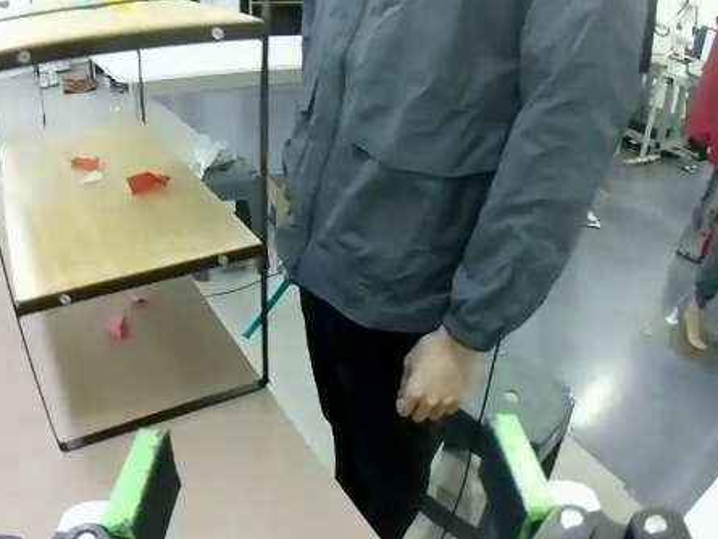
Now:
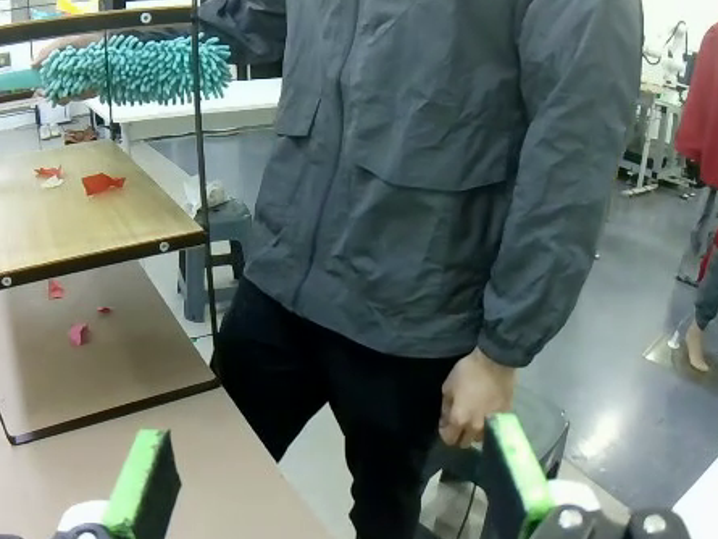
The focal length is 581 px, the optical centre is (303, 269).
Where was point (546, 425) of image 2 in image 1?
[552, 402]
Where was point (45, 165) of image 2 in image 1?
[81, 154]
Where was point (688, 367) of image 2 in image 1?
[685, 344]
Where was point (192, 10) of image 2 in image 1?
[262, 25]
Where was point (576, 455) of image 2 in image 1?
[574, 427]
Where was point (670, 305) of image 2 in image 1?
[668, 279]
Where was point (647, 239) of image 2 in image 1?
[648, 210]
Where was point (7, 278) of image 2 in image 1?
[65, 296]
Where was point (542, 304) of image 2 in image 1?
moved
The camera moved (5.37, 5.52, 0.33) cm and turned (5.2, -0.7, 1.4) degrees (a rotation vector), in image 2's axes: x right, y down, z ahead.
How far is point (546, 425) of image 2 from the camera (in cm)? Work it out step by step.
In image 1: (552, 402)
Lens distortion: too large to triangulate
Estimated depth: about 116.8 cm
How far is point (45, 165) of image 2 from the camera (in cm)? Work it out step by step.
In image 1: (81, 154)
Lens distortion: too large to triangulate
Estimated depth: about 67.0 cm
